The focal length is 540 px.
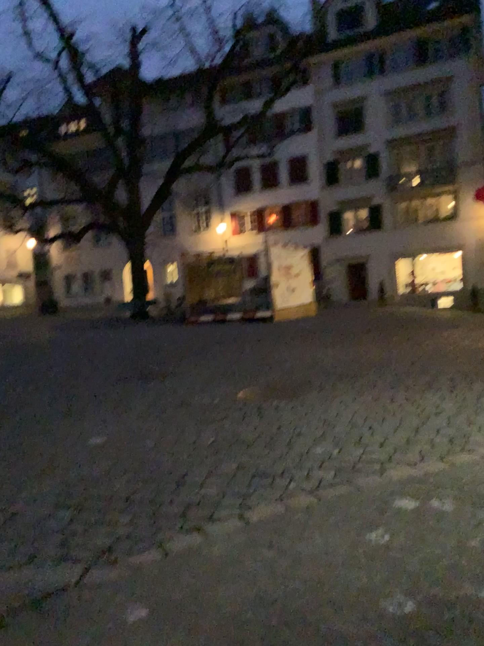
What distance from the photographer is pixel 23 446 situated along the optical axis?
3.84 metres

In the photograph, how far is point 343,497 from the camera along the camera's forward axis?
2.72m

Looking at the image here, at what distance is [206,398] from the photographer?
4688 mm

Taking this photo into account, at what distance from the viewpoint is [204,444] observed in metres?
3.70

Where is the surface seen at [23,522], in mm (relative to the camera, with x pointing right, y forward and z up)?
(-1123, 2756, -1061)

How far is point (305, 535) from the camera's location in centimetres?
234

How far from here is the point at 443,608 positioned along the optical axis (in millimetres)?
1715

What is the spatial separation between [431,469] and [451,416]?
996 millimetres

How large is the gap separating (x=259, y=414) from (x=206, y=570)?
88.8 inches

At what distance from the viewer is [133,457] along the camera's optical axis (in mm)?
3551

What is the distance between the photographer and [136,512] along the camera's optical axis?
2.78 metres

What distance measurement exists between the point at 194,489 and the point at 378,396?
6.94 ft

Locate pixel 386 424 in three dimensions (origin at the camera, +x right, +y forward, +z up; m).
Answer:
(1.06, 3.92, -0.79)

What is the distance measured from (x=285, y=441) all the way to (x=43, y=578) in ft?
6.04

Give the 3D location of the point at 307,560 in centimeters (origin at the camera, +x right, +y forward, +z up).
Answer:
(26, 211, -96)

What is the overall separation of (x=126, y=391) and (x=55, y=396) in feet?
2.09

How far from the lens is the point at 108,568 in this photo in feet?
7.32

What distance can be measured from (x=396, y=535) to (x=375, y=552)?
169mm
